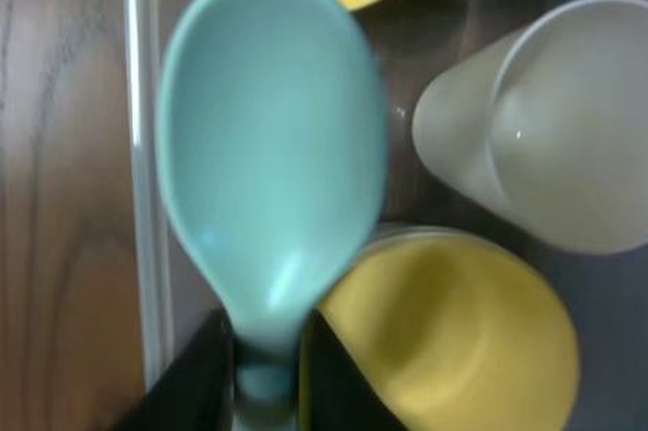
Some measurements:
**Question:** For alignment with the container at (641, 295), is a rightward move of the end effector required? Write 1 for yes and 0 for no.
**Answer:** 1

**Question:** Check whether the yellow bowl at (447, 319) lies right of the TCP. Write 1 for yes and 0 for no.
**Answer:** 1

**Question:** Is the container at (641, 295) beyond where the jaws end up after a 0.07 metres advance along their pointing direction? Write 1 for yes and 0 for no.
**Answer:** 1

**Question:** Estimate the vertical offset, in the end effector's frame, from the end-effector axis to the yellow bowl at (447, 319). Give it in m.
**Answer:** Down: 0.061 metres.

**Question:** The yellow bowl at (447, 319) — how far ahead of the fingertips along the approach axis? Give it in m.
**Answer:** 0.078 metres.

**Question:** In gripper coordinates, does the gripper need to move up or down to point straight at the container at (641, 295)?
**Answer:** Down.

